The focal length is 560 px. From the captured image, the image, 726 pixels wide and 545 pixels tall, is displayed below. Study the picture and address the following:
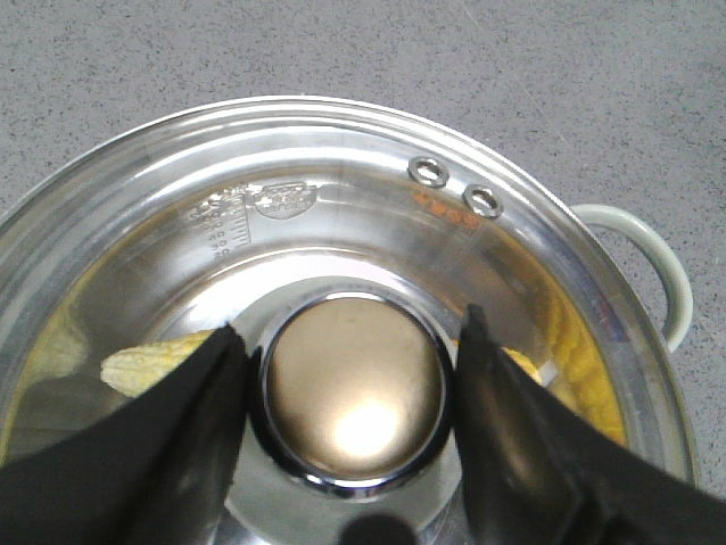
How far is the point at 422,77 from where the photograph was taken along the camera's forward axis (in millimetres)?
413

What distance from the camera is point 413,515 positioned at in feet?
0.398

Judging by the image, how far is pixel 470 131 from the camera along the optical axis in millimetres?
398

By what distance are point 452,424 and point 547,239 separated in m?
0.118

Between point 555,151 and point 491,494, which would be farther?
point 555,151

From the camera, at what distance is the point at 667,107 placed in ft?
1.408

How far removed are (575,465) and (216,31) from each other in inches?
16.21

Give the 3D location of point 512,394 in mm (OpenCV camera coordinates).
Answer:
(25, 20, 94)

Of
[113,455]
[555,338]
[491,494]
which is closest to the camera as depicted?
[113,455]

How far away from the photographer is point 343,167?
222 mm

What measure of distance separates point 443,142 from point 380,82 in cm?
20.8

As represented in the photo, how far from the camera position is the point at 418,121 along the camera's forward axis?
22.0 centimetres

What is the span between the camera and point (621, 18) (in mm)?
463

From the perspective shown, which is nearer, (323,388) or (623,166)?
(323,388)

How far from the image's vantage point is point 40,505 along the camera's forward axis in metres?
0.062

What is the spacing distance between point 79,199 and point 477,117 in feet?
0.960

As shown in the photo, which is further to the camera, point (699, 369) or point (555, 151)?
point (555, 151)

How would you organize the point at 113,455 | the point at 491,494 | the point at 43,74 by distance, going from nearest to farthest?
1. the point at 113,455
2. the point at 491,494
3. the point at 43,74

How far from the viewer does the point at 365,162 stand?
0.221 metres

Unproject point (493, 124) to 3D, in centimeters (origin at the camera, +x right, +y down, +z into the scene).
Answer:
(9.5, -10.8, 40.3)

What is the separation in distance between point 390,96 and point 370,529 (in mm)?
365

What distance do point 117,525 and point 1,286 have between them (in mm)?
144

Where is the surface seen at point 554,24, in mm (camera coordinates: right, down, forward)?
(157, -203, 451)
